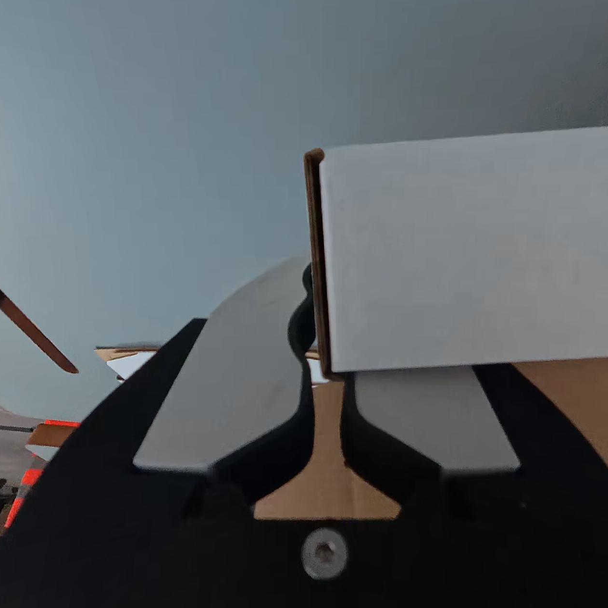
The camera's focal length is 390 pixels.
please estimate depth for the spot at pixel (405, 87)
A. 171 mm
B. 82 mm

A. 171 mm

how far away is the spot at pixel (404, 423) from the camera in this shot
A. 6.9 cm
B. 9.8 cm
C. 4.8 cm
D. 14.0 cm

A. 6.9 cm

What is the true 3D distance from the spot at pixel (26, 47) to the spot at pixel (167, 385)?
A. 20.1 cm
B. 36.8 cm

A. 20.1 cm

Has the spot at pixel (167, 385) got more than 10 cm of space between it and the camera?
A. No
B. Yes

A. No

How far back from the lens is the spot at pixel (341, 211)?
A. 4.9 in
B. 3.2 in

B. 3.2 in

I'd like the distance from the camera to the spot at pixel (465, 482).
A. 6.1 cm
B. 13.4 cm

A. 6.1 cm

